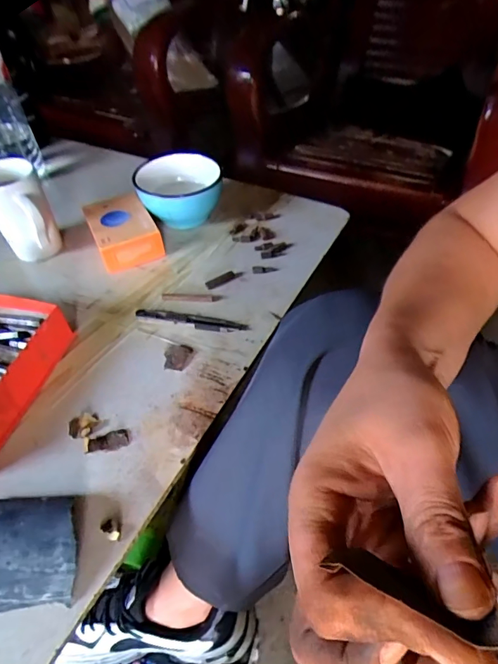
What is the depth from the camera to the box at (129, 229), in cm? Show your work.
Edges: (113, 197), (140, 266)
True size across the view: about 11.8 cm
Apparent size = sqrt((140 - 113)^2 + (266 - 197)^2) = 74 px
Focal length: about 440 px
Distance = focal length * true size / apparent size = 440 * 11.8 / 74 = 70.2 cm
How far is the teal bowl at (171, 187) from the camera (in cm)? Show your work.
Edges: (132, 183), (222, 183)
True size across the view: about 14.8 cm
Apparent size = 222 - 132 = 90 px
Distance = focal length * true size / apparent size = 440 * 14.8 / 90 = 72.4 cm
